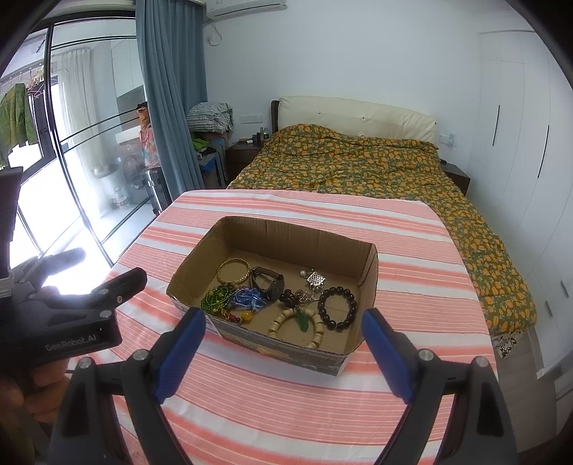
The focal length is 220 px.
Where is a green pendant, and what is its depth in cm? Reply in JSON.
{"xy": [301, 318], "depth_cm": 33.7}
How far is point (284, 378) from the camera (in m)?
0.275
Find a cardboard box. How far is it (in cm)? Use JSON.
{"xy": [283, 247], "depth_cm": 42.4}
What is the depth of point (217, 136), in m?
2.106
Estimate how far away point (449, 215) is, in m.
1.066
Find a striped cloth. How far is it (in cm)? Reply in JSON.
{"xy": [241, 406], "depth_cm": 24.3}
